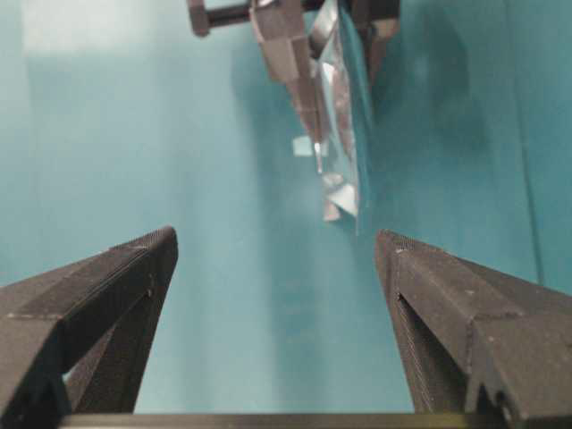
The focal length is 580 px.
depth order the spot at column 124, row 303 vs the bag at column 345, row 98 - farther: the bag at column 345, row 98
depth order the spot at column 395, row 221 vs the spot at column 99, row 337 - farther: the spot at column 395, row 221
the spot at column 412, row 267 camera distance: 0.118 m
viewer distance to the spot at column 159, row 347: 0.406 m
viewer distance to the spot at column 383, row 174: 0.411 m
